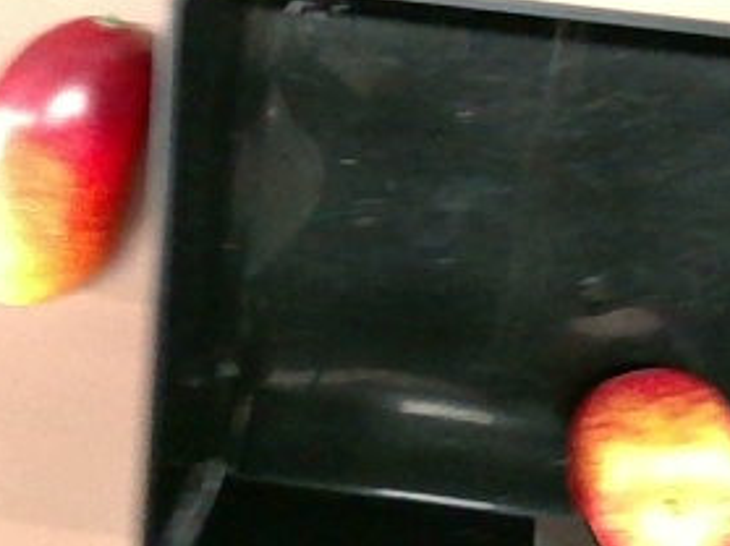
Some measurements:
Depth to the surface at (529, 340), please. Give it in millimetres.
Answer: 430
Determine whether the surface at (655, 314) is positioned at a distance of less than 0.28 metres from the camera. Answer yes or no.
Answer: No
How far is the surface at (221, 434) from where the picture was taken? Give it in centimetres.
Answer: 44.6
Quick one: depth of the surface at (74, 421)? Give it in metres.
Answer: 0.454
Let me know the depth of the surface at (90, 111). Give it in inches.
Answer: 13.7
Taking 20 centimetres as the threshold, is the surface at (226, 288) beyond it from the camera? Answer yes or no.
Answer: Yes
